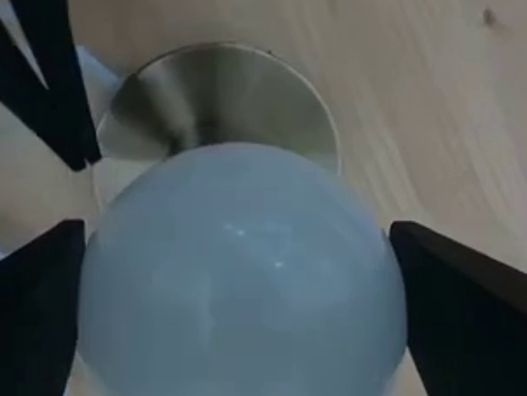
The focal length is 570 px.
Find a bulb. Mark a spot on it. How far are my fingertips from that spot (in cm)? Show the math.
Where the fingertips would meet: pixel (241, 236), depth ≈ 10.9 cm
Bulb: pixel (244, 304), depth ≈ 8.8 cm
Forward = object depth - fingertip depth = 8.8 - 10.9 = -2.1 cm
Right of the fingertips ≈ -0.2 cm
Down from the fingertips ≈ 0.7 cm
Distance = √(forward² + right² + down²) = √((-2.1)² + (-0.2)² + 0.7²) = 2.2 cm
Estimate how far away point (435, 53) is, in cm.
22.4
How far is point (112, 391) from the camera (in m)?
0.093
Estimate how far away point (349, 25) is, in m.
0.223
